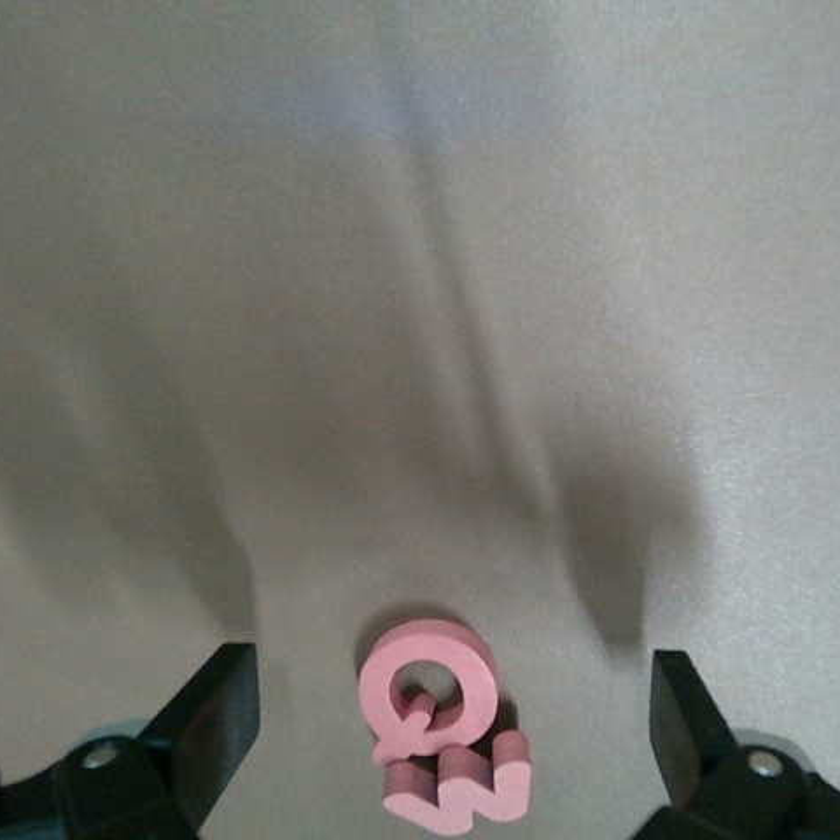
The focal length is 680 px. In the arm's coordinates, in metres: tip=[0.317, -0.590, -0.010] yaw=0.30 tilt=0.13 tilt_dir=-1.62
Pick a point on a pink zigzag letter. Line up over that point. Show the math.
Pink zigzag letter: at (471, 786)
Where the gripper would land: (456, 684)
Gap right in the picture: about 0.004 m
Gap up in the picture: about -0.017 m
Picture right, in the arm's axes = (cos(yaw), sin(yaw)) = (cos(0.30), sin(0.30)) = (0.955, 0.296)
Picture up, in the arm's axes = (-sin(yaw), cos(yaw)) = (-0.296, 0.955)
Move = gap right * picture right + gap up * picture up = 0.004 * (0.955, 0.296) + (-0.017) * (-0.296, 0.955) = (0.009, -0.015) m
New position = tip + move = (0.317, -0.590) + (0.009, -0.015) = (0.326, -0.605) m
Distance to move = sqrt(0.009^2 + (-0.015)^2) = 0.017 m
Lined up before the move (within 0.02 m)? 0.017 < 0.02, so yes
